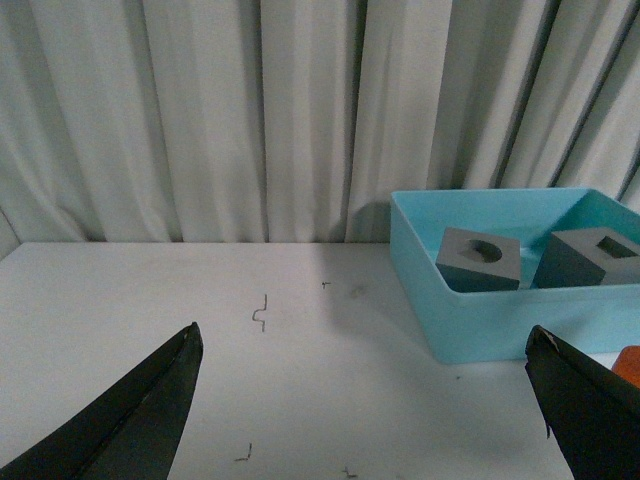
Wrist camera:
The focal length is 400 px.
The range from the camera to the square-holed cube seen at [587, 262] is 18 inches.
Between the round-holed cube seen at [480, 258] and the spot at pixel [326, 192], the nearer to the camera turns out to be the round-holed cube seen at [480, 258].
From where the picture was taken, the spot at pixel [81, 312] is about 20 inches away.
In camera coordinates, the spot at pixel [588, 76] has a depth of 20 inches.
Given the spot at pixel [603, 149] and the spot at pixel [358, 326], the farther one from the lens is the spot at pixel [603, 149].
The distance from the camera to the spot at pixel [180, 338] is 4 inches.
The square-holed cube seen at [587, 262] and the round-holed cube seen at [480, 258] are 5 inches apart.
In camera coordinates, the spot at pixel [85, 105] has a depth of 20 inches.
